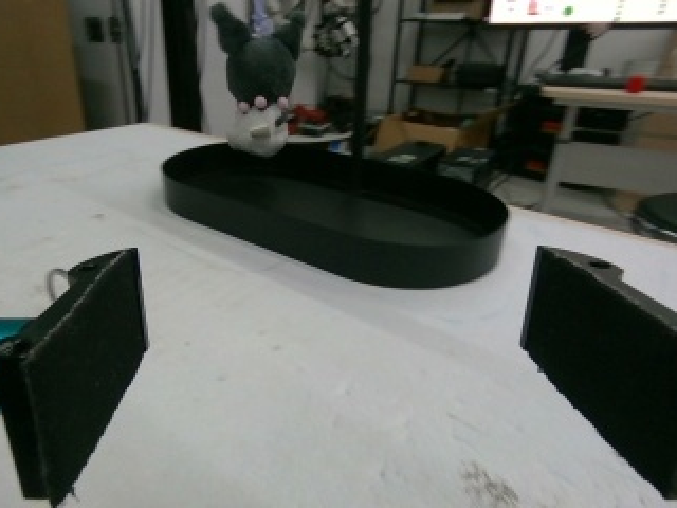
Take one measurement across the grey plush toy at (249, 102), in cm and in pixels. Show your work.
Physical size ≈ 10.0 cm
Endpoints: (246, 152), (255, 36)
Apparent size = sqrt((255 - 246)^2 + (152 - 36)^2) = 116 px
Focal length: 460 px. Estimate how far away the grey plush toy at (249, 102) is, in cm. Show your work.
Depth = focal length * physical size / apparent size = 460 * 10.0 / 116 = 39.7 cm
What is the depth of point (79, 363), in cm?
7.1
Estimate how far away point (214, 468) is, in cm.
16.3
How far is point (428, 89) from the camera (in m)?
3.06
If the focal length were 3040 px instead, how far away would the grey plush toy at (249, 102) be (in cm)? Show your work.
Depth = focal length * physical size / apparent size = 3040 * 10.0 / 116 = 262.1 cm
